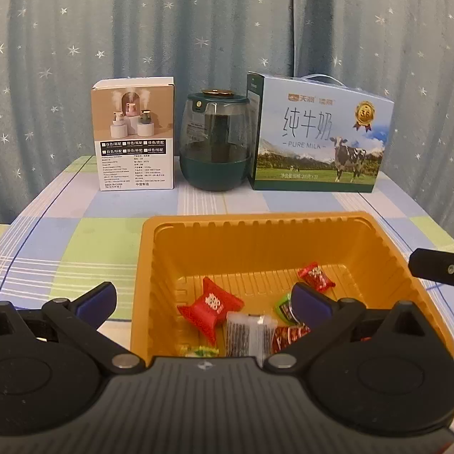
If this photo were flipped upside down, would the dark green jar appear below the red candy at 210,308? Yes.
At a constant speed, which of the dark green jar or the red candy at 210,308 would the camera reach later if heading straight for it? The dark green jar.
